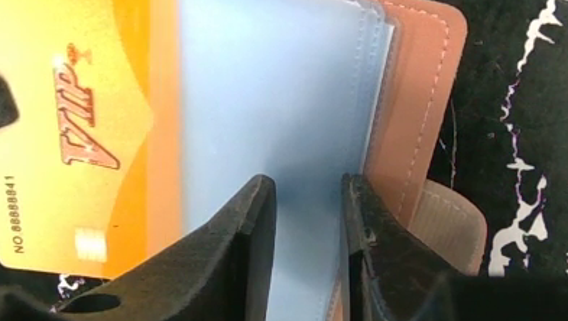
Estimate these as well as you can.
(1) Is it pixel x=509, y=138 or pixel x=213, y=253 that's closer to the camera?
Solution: Pretty sure it's pixel x=213, y=253.
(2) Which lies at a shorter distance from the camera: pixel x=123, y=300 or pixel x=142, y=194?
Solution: Pixel x=123, y=300 is in front.
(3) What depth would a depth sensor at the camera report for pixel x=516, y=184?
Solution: It's about 140 millimeters away.
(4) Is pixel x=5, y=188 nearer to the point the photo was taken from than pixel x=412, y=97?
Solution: no
